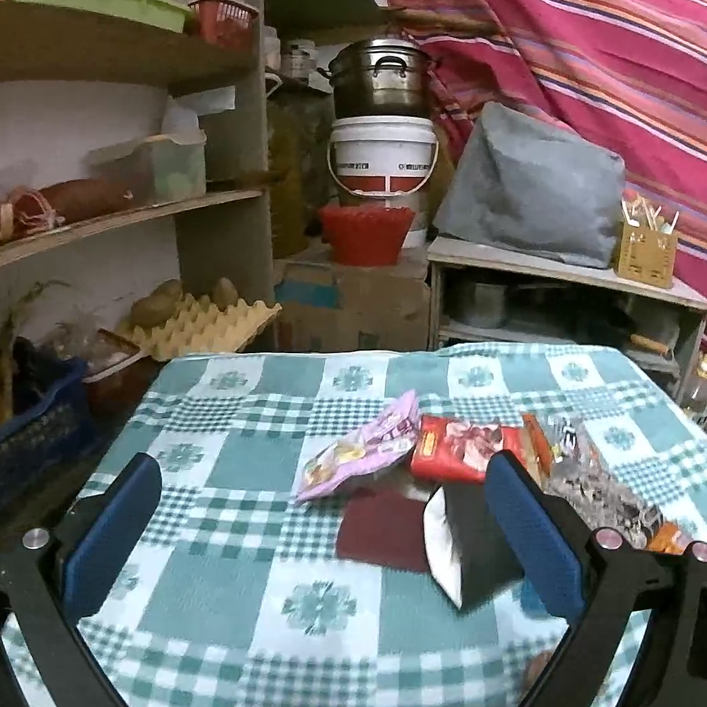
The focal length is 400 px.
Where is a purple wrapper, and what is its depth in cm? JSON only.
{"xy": [360, 451], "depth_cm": 29.7}
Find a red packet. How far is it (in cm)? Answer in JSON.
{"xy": [469, 451], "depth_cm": 27.5}
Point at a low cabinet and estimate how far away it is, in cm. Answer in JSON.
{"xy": [564, 297], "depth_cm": 101.2}
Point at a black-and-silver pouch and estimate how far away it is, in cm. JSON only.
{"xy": [469, 547], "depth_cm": 20.6}
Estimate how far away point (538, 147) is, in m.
0.76
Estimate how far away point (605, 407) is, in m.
0.40
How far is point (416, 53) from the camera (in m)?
0.83
